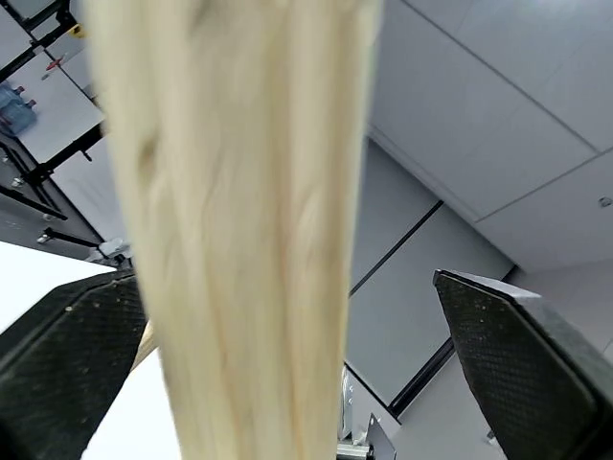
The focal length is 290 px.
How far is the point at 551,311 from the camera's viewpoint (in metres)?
0.061

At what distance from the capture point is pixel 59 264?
615 mm

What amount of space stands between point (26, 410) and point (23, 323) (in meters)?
0.017

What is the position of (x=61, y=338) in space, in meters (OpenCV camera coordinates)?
(-0.048, 0.017, 0.057)

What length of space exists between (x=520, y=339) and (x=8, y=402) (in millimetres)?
91

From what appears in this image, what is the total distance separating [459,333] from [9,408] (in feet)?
0.324

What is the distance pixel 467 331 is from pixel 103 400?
0.094 metres

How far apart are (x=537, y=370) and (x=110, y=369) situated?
9.4 centimetres

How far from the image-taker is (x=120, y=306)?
74 mm

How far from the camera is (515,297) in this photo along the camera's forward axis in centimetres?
6.5

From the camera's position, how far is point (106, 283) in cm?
7.0

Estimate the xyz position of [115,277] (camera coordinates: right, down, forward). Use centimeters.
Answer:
(-4.8, 0.7, 7.3)

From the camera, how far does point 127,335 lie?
3.05 inches

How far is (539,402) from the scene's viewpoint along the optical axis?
0.055 metres

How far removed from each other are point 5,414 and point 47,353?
1.3 centimetres

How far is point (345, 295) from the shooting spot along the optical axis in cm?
6.0

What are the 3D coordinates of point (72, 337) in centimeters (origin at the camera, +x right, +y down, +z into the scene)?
(-4.9, 1.8, 6.0)

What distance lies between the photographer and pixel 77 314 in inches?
2.41
